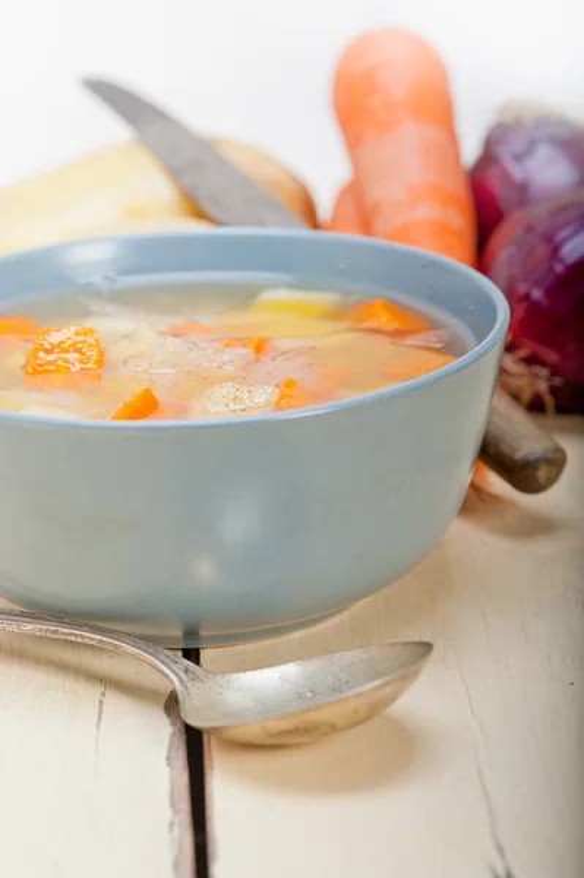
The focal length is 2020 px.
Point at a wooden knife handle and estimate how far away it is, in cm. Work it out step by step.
Location: (520, 448)
Edge pixels: (492, 401), (548, 488)
Span in the image = √((548 - 492)² + (488 - 401)²) = 103 px
True span ≈ 2.8 cm
Depth = focal length × true span / span in the image = 2020 × 2.8 / 103 = 54.9 cm
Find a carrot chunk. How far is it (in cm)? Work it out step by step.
Location: (65, 351)
Edge pixels: (30, 357), (100, 344)
Span in the image = √((100 - 30)² + (357 - 344)²) = 71 px
True span ≈ 1.8 cm
Depth = focal length × true span / span in the image = 2020 × 1.8 / 71 = 51.2 cm
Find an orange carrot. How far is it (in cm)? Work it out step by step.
Location: (404, 144)
Edge pixels: (369, 32), (439, 252)
Span in the image = √((439 - 369)² + (252 - 32)²) = 231 px
True span ≈ 8.2 cm
Depth = focal length × true span / span in the image = 2020 × 8.2 / 231 = 71.7 cm
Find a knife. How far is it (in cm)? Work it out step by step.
Location: (196, 166)
Edge pixels: (82, 81), (305, 227)
Span in the image = √((305 - 82)² + (227 - 81)²) = 267 px
True span ≈ 9.1 cm
Depth = focal length × true span / span in the image = 2020 × 9.1 / 267 = 68.8 cm
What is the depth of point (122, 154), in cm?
72.3
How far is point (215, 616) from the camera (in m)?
0.467
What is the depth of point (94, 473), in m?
0.449
